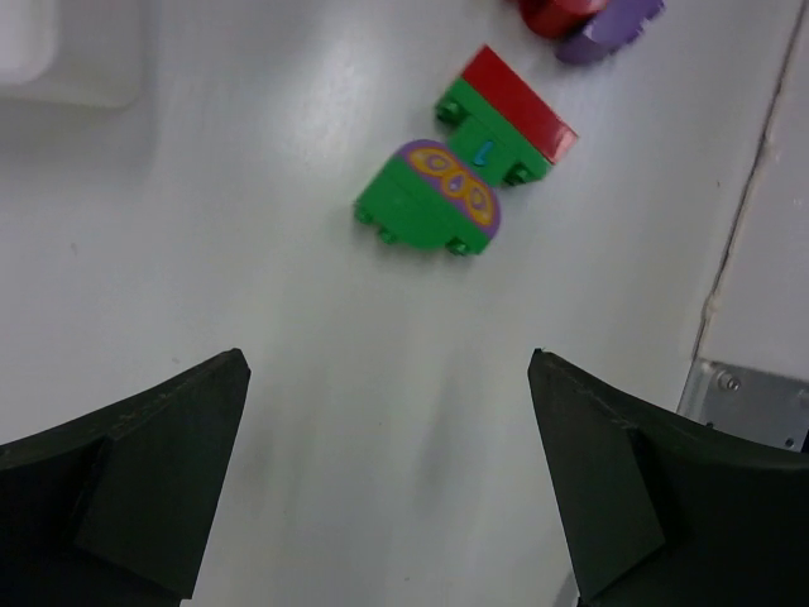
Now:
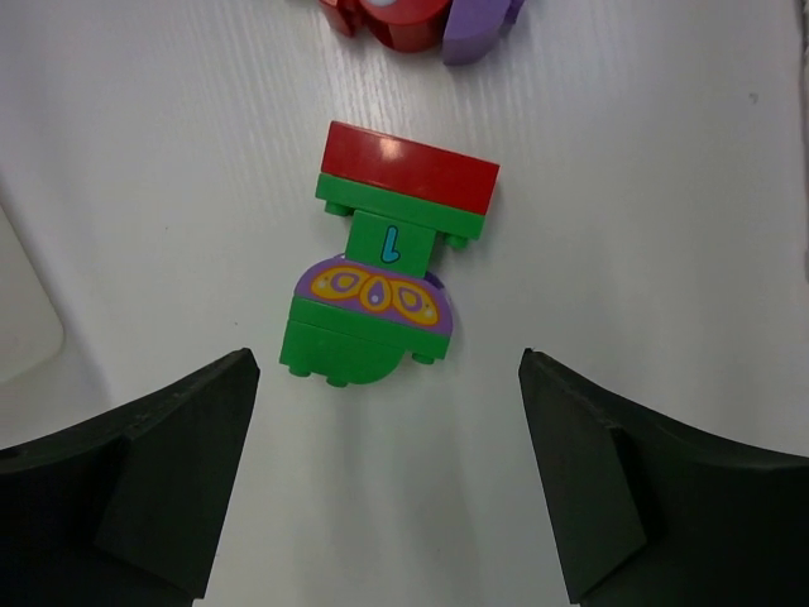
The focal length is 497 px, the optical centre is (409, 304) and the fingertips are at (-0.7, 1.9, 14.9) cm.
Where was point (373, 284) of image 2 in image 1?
[457, 175]
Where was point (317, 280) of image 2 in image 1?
[418, 151]
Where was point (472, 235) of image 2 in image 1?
[537, 175]
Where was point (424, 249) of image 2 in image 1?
[503, 168]
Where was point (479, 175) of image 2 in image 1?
[563, 136]
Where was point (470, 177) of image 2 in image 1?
[557, 134]
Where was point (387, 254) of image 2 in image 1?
[477, 159]
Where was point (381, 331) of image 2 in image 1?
[445, 213]
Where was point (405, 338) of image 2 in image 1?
[460, 225]
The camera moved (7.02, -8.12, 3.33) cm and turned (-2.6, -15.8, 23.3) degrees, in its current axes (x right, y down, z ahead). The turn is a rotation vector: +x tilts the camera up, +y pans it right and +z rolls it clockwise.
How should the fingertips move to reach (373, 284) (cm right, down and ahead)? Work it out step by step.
Same point in image 1: (457, 175)
Lens distortion: small
Without the rotation = (457, 175) rotated by (2.6, 15.8, -23.3) degrees = (535, 106)
Disparity in y = 106 - 284 = -178 px
Pixels from centre = 106 - 304 = -198 px
Depth = (focal length * move down - pixels from centre * move ahead) / disparity = (497 * (-8.12) - (-198) * 3.33) / (-178) = (-4035.64 - (-659.34)) / (-178) = -3376.3 / (-178) = 19.0 cm
Right of the camera = (x - centre x) * depth / focal length = (373 - 409) * 19.0 / 497 = -1.4 cm
Down from the camera = (y - centre y) * depth / focal length = (284 - 304) * 19.0 / 497 = -0.8 cm
From the fingertips = (right, down, depth) - fingertips = (-1.4, -0.8, 19.0) - (-0.7, 1.9, 14.9) = (-0.7, -2.7, 4.1) cm
Between the fingers? no
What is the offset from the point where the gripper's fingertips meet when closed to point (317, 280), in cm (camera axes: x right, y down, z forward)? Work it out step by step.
Same point in image 1: (418, 151)
Lens distortion: small
Without the rotation = (418, 151) rotated by (2.6, 15.8, -23.3) degrees = (486, 103)
Disparity in y = 103 - 280 = -177 px
Pixels from centre = 103 - 304 = -201 px
Depth = (focal length * move down - pixels from centre * move ahead) / disparity = (497 * (-8.12) - (-201) * 3.33) / (-177) = (-4035.64 - (-669.33)) / (-177) = -3366.31 / (-177) = 19.0 cm
Right of the camera = (x - centre x) * depth / focal length = (317 - 409) * 19.0 / 497 = -3.5 cm
Down from the camera = (y - centre y) * depth / focal length = (280 - 304) * 19.0 / 497 = -0.9 cm
From the fingertips = (right, down, depth) - fingertips = (-3.5, -0.9, 19.0) - (-0.7, 1.9, 14.9) = (-2.8, -2.8, 4.1) cm
Between the fingers? no
